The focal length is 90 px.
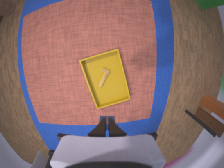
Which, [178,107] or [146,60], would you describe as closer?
[146,60]

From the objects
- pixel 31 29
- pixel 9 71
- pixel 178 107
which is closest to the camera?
pixel 31 29

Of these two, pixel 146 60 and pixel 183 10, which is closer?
pixel 146 60

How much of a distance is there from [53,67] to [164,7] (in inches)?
15.06

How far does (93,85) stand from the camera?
0.758 ft

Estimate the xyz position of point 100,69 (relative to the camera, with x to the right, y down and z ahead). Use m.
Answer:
(-0.027, -0.037, 0.221)

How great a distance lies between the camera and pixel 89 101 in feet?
0.80

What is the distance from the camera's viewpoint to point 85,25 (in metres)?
0.19

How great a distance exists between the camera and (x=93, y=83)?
229mm

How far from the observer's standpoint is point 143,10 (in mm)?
187

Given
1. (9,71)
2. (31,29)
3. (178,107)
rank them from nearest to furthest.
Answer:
(31,29) → (9,71) → (178,107)

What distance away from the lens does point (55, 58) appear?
20.0cm

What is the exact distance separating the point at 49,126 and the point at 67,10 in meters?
0.39

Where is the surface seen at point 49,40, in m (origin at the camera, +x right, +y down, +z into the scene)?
(-0.163, -0.115, 0.184)

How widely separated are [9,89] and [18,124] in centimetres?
95.8

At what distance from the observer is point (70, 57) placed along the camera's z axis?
206mm

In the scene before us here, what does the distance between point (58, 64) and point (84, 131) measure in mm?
232

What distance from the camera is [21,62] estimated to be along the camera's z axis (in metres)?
0.18

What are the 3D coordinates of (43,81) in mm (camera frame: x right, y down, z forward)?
(-197, -7, 212)

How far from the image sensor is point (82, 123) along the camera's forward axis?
0.27 metres

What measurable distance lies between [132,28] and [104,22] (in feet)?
0.24

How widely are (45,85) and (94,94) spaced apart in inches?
5.81
